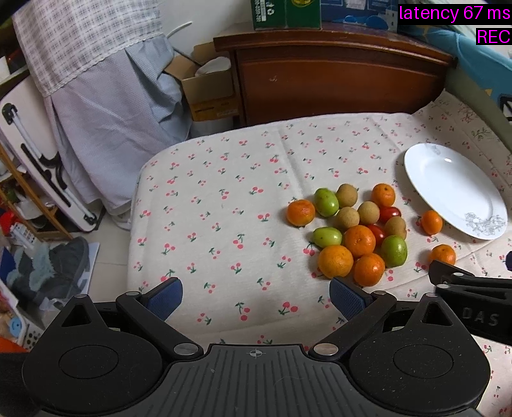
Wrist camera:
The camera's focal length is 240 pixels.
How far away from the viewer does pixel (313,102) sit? about 426 millimetres
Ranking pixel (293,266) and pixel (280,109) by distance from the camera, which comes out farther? pixel (280,109)
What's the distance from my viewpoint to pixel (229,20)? about 585 millimetres
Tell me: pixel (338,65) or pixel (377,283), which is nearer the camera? pixel (377,283)
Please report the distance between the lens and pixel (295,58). about 353 millimetres
